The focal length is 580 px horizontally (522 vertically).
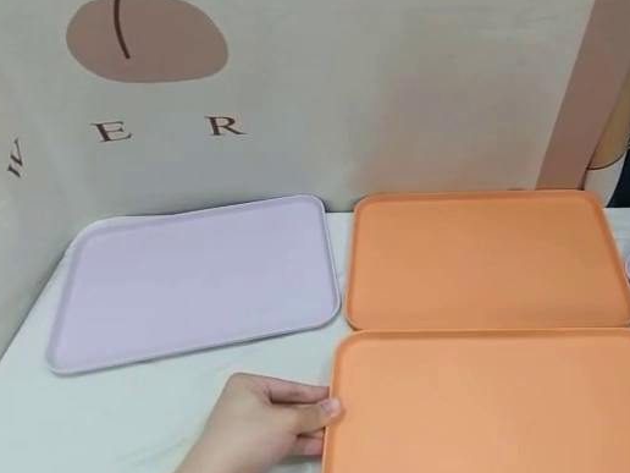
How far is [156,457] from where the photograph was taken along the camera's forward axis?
56.0 centimetres

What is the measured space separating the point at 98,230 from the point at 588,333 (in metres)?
0.576

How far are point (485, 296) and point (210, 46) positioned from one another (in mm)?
397

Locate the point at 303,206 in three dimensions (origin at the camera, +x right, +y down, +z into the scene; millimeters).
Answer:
(-13, -42, 738)

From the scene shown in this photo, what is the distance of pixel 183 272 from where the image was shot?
27.19 inches

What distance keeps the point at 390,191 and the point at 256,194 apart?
17.2 centimetres

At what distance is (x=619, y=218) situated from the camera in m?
0.639

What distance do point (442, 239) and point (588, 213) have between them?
7.10 inches

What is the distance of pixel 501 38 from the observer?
51.9 centimetres

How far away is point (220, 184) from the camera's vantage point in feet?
2.415

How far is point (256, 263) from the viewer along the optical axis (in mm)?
688

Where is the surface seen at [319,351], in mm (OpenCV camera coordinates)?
(6, 127, 595)

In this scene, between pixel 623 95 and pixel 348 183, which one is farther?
pixel 348 183

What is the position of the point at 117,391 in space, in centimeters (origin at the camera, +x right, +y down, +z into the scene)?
(-18.7, 16.5, 60.5)

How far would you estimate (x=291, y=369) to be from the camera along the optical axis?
0.583 meters

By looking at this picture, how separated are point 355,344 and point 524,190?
311 millimetres

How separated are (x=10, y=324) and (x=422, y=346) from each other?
1.416 feet

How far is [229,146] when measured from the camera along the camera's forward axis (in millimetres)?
683

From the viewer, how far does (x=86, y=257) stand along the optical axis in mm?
722
